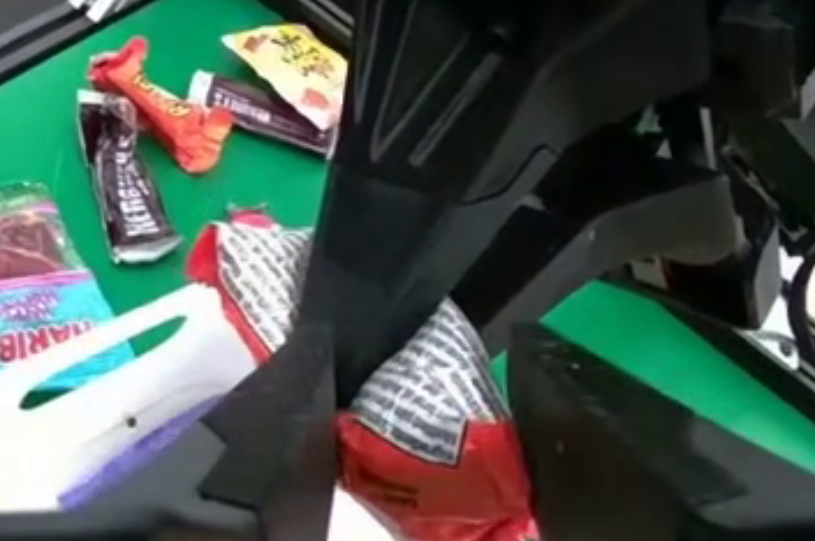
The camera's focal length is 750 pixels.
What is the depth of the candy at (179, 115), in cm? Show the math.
Physical size ≈ 6.9 cm
Endpoints: (111, 53), (220, 153)
Size in pixels = √((220 - 111)² + (153 - 53)²) = 148 px
Depth = focal length × physical size / size in pixels = 750 × 6.9 / 148 = 35.0 cm
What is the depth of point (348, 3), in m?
0.487
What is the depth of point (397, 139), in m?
0.119
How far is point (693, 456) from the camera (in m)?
0.069
